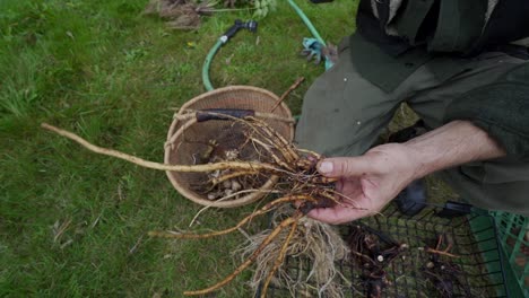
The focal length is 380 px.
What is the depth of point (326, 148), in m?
0.721
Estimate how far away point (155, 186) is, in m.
0.805
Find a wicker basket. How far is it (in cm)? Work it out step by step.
Pixel: (220, 131)
Opposite edges: (168, 178), (271, 93)
Size in pixels = sqrt((271 - 168)^2 + (178 - 93)^2) = 134 px
Physical size ≈ 28.0 cm
Depth = focal length * physical size / size in pixels = 380 * 28.0 / 134 = 79.4 cm
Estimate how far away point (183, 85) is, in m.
0.940
